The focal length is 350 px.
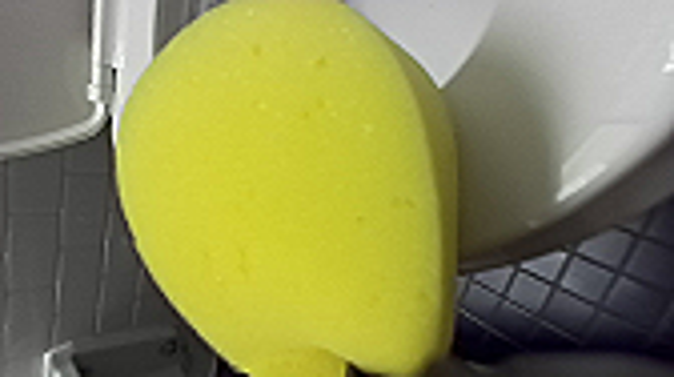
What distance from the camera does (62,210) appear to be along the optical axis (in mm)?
687

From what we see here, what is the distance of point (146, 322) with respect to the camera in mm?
890

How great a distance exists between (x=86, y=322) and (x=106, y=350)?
0.085m

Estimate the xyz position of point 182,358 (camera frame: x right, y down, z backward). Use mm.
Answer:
(-400, 463, -964)

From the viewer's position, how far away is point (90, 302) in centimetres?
78.0

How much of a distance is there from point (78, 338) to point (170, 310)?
0.201 m

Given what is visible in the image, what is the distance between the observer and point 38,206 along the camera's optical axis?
658 millimetres

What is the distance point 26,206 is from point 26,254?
0.099 meters

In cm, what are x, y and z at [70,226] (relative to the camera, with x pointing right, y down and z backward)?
(-52.0, 7.1, -70.5)

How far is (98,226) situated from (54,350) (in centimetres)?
29.5

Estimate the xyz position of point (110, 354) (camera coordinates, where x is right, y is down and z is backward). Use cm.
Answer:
(-51.3, 38.6, -82.3)

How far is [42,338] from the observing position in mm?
737

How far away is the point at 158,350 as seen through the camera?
908mm

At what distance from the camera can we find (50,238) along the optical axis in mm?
689

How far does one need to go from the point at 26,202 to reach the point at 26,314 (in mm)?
243

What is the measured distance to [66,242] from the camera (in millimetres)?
710

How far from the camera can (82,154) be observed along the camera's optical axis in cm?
68.0
